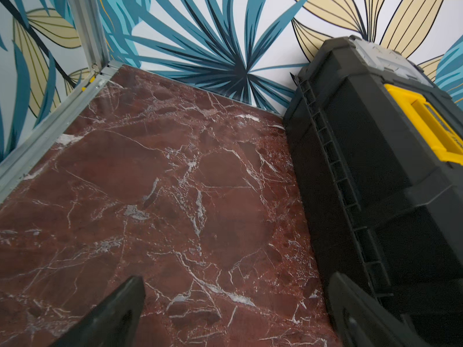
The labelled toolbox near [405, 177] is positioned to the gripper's right.
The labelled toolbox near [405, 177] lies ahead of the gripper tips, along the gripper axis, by 9.8 cm.
